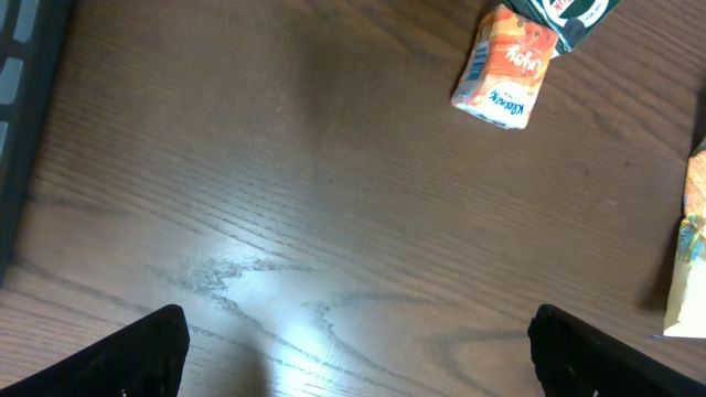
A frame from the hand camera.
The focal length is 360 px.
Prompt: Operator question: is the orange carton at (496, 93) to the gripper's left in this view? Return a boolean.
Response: false

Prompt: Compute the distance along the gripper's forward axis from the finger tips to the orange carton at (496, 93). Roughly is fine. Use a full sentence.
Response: Measured along the approach axis, the fingertips are short of the orange carton at (496, 93) by 7 inches.

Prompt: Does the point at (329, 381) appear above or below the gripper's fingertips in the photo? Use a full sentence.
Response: The point at (329, 381) appears below the gripper's fingertips in the photo.

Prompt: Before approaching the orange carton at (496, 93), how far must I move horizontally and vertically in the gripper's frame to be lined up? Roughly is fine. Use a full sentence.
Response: The sideways and vertical offset from the gripper's axis to the orange carton at (496, 93) is 4 inches to the right and 1 inch up.

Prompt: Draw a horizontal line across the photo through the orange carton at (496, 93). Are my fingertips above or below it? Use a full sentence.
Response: The fingertips appear below the orange carton at (496, 93) in the photo.

